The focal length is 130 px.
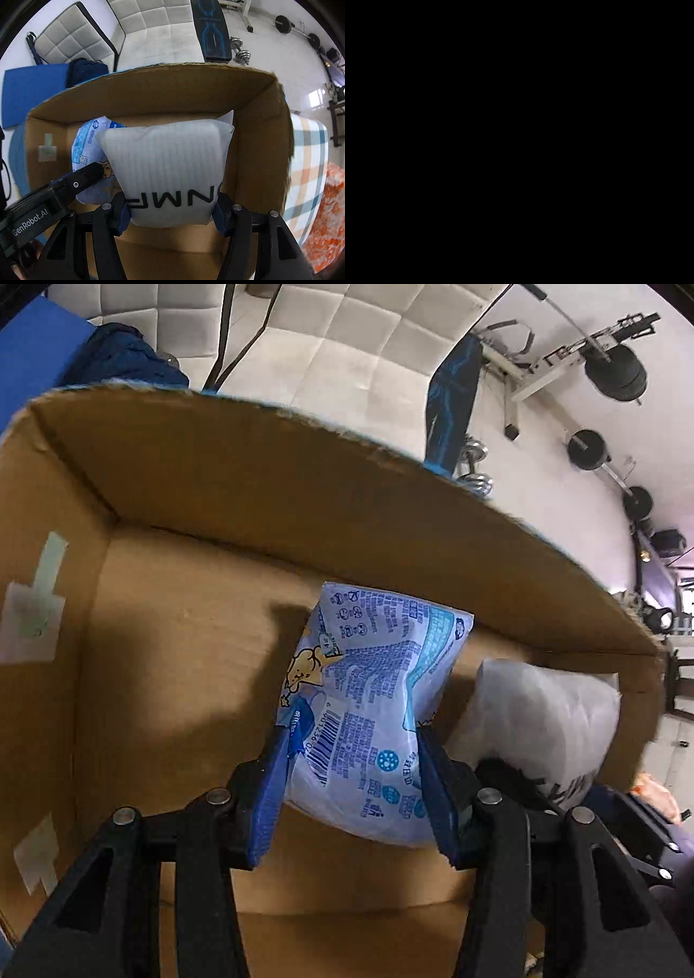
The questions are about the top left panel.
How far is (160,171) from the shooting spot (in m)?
0.080

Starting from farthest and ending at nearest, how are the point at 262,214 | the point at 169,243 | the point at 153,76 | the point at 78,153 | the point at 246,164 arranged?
the point at 169,243 → the point at 246,164 → the point at 78,153 → the point at 153,76 → the point at 262,214

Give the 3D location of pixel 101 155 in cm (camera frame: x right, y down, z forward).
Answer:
(-7.1, 0.9, 12.2)

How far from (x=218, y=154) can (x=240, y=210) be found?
40 millimetres

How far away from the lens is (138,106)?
16.0cm

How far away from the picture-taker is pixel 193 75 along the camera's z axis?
0.296 ft

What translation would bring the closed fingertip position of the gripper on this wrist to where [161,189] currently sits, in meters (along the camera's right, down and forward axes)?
(-0.008, -0.009, -0.047)

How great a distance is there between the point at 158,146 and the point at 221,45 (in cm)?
105.7

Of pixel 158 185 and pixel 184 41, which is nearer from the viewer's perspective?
pixel 158 185

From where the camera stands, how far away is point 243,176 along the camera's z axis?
15.3 cm

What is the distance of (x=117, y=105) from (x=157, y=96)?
0.193 feet

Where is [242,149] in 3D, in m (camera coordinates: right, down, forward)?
(0.093, 0.004, 0.156)

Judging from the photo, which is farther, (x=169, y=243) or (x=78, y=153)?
(x=169, y=243)

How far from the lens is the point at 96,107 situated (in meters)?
0.150

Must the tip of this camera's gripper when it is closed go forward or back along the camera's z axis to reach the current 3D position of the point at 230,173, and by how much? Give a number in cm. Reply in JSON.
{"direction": "forward", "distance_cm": 4.8}

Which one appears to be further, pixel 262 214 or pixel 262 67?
pixel 262 67

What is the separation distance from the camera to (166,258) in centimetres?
17.2

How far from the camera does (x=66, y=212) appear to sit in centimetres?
6.1

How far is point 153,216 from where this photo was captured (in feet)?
0.299

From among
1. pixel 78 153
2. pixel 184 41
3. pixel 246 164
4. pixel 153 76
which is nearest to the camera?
pixel 153 76

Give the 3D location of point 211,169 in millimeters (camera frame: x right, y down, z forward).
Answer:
(25, 14, 81)

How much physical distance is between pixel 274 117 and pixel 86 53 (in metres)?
0.826

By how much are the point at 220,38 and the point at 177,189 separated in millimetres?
1113

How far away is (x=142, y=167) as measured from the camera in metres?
0.081

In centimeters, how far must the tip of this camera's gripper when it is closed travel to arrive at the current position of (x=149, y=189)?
5.0

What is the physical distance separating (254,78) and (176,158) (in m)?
0.087

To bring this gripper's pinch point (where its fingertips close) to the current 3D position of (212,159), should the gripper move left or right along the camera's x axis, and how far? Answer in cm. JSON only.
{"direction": "right", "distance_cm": 2.4}
